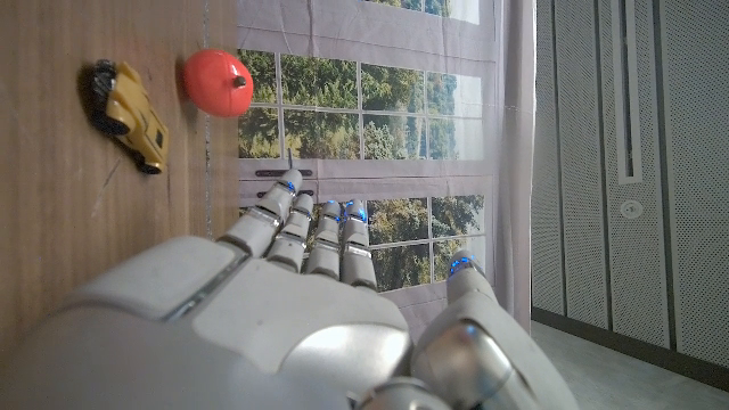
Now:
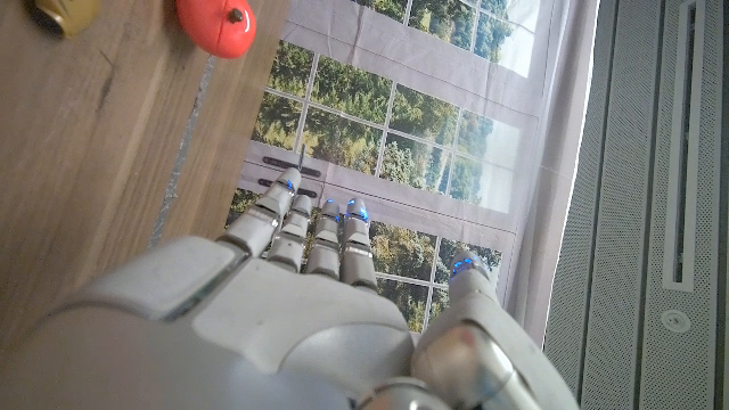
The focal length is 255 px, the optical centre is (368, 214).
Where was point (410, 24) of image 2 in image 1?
out of view
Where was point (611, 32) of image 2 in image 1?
out of view
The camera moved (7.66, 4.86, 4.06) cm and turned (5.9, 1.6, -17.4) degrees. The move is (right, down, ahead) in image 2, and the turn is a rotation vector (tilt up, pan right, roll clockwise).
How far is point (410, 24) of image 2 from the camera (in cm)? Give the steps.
In image 1: out of view, so can't triangulate
Depth by eye: about 62.3 cm
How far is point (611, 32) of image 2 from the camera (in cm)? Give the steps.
In image 1: out of view, so can't triangulate
Depth by eye: about 101.4 cm
